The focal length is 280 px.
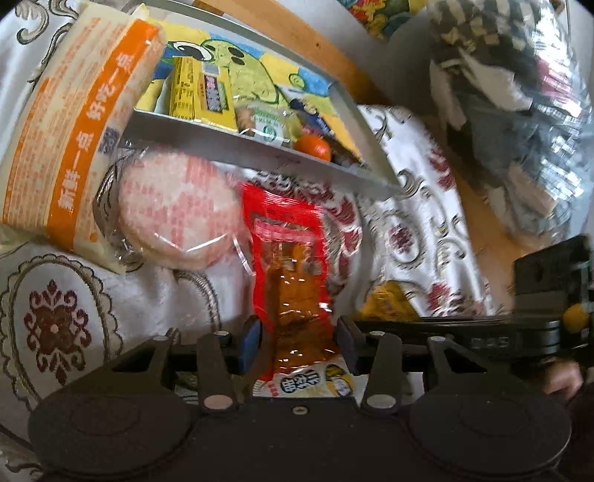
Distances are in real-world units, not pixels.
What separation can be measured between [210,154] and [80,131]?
0.111 m

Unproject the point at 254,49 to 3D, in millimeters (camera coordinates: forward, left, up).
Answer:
(315, 67, 297)

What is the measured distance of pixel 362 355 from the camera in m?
0.101

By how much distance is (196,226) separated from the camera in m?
0.133

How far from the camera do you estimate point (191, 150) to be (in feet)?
0.550

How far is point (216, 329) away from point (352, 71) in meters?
0.485

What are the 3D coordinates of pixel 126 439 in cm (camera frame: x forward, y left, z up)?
(4.0, 3.7, -3.9)

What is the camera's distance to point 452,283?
0.324 meters

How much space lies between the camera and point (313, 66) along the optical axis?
37.6cm

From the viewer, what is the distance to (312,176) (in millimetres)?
249

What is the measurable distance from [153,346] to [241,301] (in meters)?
0.075

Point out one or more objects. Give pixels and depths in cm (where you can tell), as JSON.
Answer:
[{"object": "yellow box", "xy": [200, 92], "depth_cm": 17.2}, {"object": "orange-and-cream bag", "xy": [74, 129]}, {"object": "silver tray", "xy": [241, 148], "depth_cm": 18.5}, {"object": "mandarin", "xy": [313, 146], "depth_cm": 23.6}, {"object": "red snack packet", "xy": [289, 259]}, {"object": "yellow wrapper", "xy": [386, 304], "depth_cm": 18.5}]

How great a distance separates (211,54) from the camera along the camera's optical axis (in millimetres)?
258

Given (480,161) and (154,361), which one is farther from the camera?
(480,161)

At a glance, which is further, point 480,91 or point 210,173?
point 480,91

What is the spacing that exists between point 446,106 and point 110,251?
1.838ft

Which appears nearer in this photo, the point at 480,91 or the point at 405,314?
the point at 405,314

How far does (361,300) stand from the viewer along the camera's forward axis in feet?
0.866
